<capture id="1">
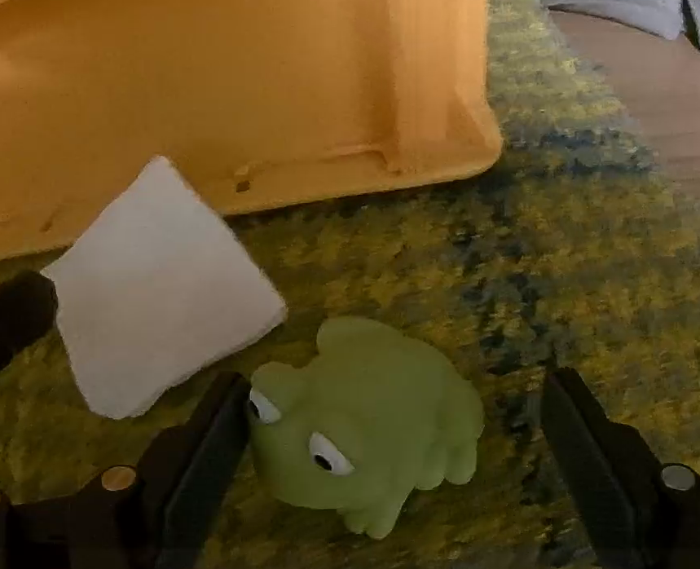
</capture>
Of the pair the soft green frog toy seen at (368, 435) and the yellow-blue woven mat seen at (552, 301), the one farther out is the yellow-blue woven mat.
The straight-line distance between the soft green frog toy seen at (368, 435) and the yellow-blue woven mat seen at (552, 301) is 8.2 cm.
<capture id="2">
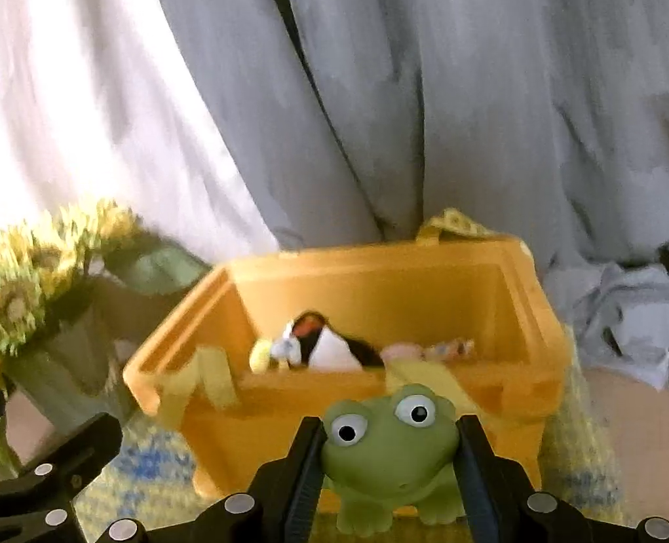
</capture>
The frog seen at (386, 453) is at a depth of 9.4 cm.
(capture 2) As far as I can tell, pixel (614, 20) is 21.5 cm from the camera.
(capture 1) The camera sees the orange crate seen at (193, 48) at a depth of 14.1 cm.
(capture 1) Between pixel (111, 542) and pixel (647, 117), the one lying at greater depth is pixel (647, 117).
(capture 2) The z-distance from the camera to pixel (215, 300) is 36.9 cm.
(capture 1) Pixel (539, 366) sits 14.0 cm from the camera.
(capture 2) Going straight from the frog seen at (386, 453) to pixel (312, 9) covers 32.6 cm.
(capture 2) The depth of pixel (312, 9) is 28.3 cm.
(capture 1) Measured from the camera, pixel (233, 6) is 13.0 cm away.
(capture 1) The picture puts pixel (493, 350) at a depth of 14.6 cm.
